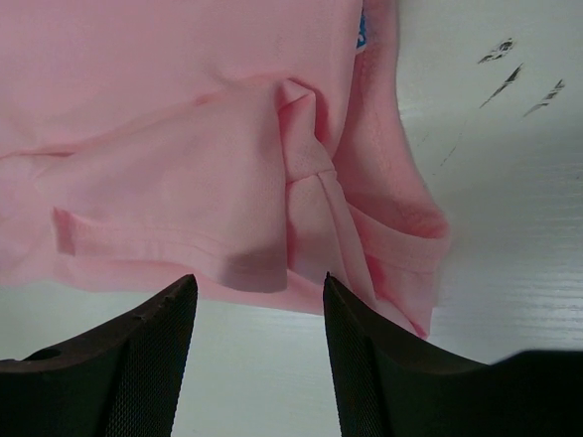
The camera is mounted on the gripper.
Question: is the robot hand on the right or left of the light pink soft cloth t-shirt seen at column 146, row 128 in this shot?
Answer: right

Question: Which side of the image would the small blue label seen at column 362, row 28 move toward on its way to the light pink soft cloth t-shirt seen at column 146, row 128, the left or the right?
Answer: left

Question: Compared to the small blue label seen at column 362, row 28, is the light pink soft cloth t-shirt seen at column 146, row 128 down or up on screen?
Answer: down

